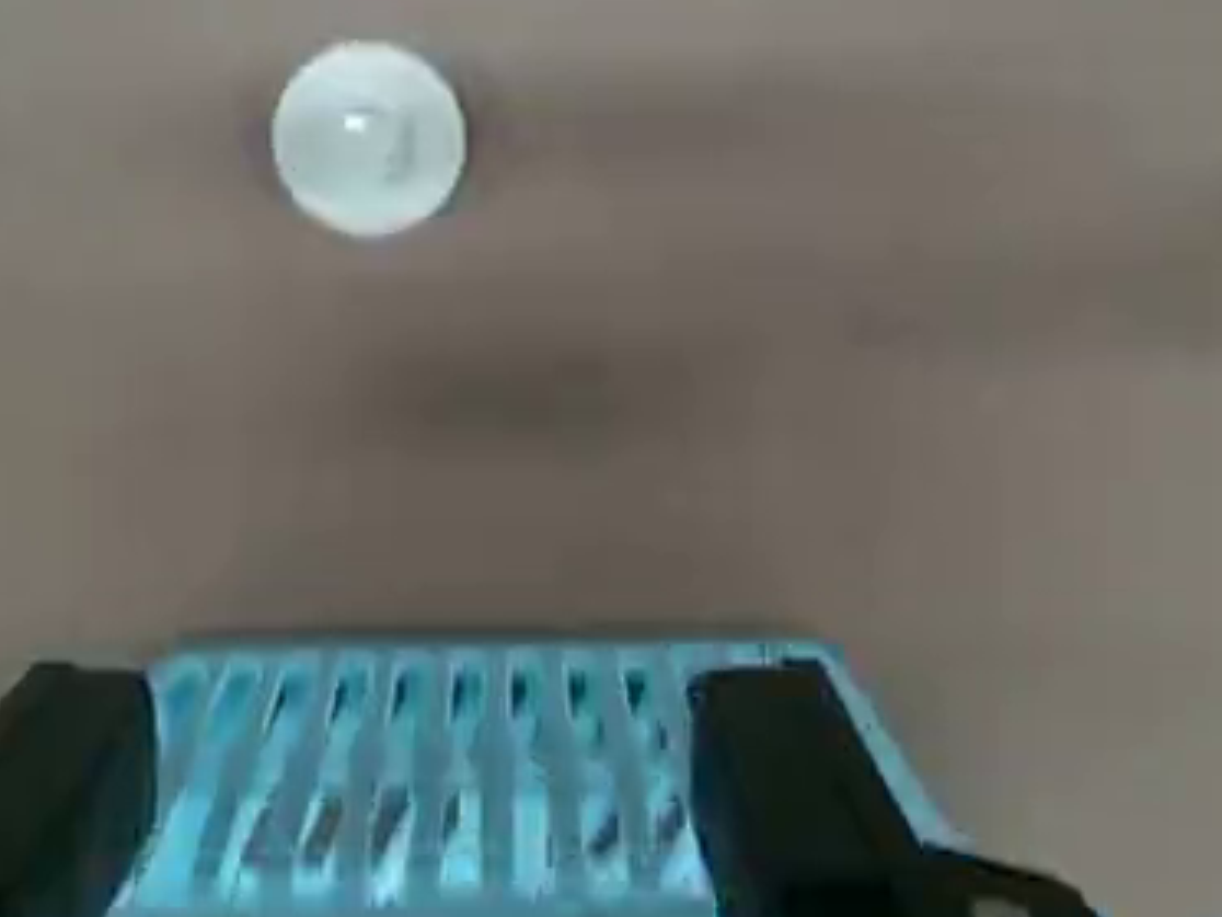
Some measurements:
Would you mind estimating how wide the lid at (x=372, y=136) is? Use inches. Best guess: 2.4 inches.
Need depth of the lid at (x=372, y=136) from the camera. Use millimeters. 397 millimeters or so.
